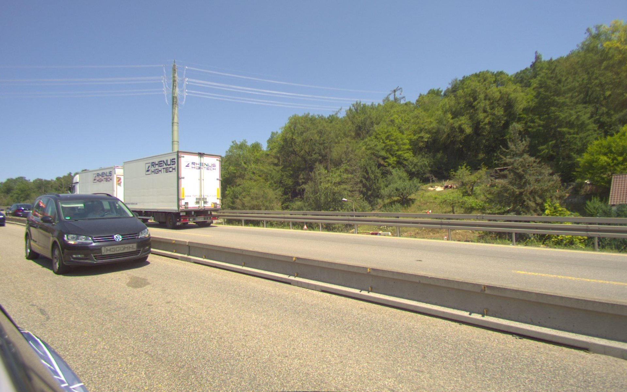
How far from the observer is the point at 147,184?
19.1m

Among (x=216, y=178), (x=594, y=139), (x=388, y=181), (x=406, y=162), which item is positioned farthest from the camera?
(x=406, y=162)

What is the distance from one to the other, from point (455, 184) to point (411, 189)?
10.0 meters

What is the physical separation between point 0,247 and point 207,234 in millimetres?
7154

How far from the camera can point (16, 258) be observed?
8.86 metres

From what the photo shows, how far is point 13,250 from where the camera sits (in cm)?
1078

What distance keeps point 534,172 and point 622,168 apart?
17.8 m

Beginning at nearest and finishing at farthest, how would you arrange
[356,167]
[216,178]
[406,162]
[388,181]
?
[216,178]
[356,167]
[388,181]
[406,162]

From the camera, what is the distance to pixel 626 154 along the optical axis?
36806 millimetres

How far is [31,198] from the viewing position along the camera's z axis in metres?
9.63

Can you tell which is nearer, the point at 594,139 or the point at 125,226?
the point at 125,226

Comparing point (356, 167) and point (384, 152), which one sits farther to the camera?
point (384, 152)

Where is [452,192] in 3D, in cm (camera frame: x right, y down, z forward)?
(2574, -35, 5825)

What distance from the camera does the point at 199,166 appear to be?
53.6 feet

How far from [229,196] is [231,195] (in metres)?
0.15

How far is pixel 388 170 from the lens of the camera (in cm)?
6888

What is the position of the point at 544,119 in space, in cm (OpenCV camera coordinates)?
(3380, -1057, 4664)

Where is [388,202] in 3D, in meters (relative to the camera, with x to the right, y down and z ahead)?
(15.72, 1.49, 64.29)

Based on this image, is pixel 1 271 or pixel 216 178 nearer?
pixel 1 271

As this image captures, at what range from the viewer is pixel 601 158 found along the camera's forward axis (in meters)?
39.1

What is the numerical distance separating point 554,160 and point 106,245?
70200 mm

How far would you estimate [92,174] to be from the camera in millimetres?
24973

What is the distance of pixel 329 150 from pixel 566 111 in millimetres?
40326
